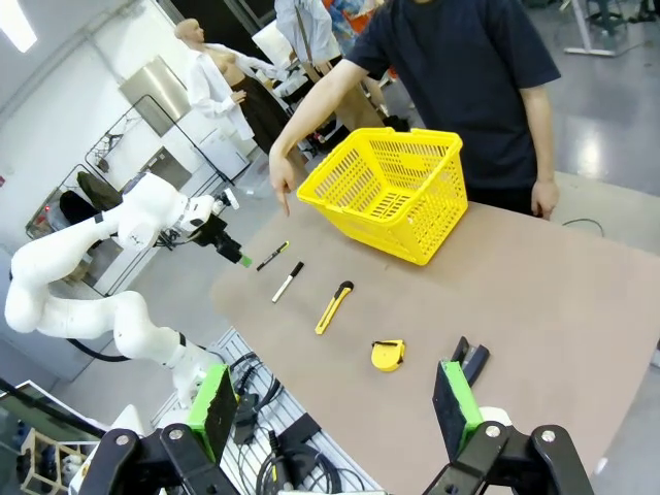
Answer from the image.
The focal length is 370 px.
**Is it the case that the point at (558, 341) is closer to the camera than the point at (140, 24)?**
Yes.

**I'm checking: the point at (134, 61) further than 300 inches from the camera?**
No.

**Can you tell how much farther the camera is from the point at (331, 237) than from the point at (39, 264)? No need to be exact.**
About 14 inches.

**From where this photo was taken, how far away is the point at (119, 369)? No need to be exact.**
About 121 inches.

